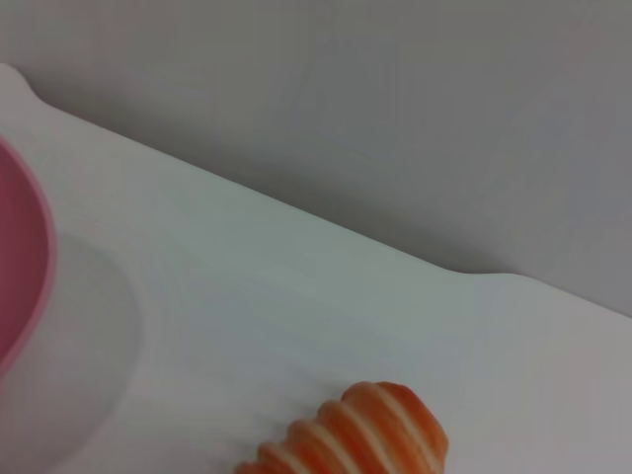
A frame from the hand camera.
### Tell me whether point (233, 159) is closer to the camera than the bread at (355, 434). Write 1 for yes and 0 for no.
0

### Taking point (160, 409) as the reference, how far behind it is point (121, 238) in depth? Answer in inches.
About 2.5 in.

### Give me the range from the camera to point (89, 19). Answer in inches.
About 15.7 in.

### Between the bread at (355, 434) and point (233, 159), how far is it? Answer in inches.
About 9.2 in.

